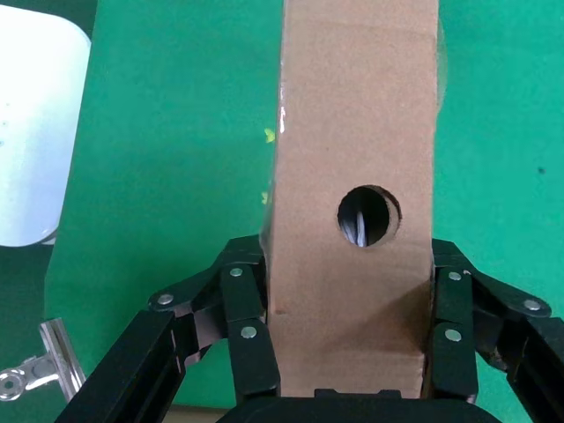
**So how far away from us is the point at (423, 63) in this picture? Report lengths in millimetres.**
About 118 mm

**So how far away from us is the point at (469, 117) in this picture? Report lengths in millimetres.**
About 364 mm

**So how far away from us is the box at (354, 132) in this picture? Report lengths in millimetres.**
About 117 mm

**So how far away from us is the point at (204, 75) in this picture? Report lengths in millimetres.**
About 384 mm

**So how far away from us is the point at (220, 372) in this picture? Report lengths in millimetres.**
About 361 mm

